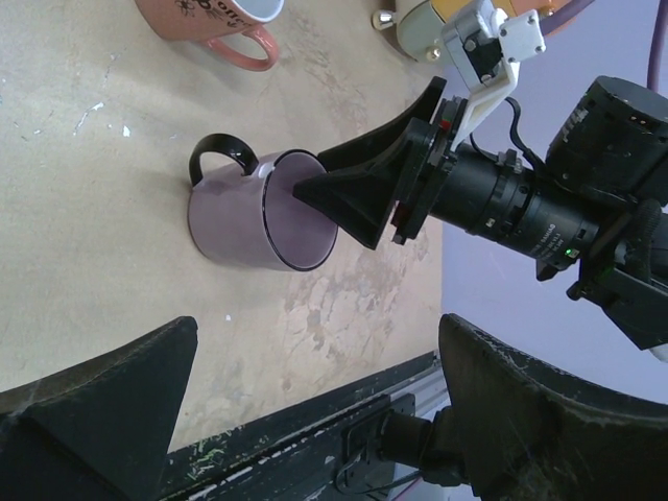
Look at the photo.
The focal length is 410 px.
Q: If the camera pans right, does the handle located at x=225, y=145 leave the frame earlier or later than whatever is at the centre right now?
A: Earlier
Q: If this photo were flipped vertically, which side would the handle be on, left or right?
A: Left
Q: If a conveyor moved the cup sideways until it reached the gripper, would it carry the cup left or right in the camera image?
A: Right
